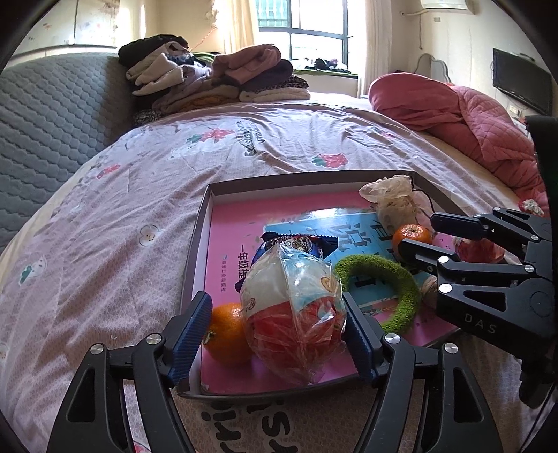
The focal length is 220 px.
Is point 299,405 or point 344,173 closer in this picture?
point 299,405

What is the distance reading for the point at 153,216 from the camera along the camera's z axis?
0.240m

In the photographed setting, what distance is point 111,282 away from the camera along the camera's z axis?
16.6 centimetres

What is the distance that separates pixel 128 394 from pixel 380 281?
0.731ft

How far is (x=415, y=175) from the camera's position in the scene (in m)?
0.271

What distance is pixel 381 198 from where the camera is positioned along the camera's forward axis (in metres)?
0.207

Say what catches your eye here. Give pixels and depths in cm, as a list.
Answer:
- snack bag (293,314): 8.6 cm

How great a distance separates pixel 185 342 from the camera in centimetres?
7.6

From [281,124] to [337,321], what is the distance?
21.36 inches

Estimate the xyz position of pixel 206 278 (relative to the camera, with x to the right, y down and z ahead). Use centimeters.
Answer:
(-6.0, 3.4, 18.0)

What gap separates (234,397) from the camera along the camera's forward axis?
0.084 m

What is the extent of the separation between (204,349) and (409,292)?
15.3 centimetres

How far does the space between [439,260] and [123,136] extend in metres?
0.925

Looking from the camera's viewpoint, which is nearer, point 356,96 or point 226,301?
point 226,301

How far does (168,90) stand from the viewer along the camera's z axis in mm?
850

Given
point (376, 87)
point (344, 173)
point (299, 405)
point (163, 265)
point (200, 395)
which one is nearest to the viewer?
point (200, 395)

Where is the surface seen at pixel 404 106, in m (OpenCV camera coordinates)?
(0.488, -0.503, 0.591)

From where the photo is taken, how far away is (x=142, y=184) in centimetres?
31.3
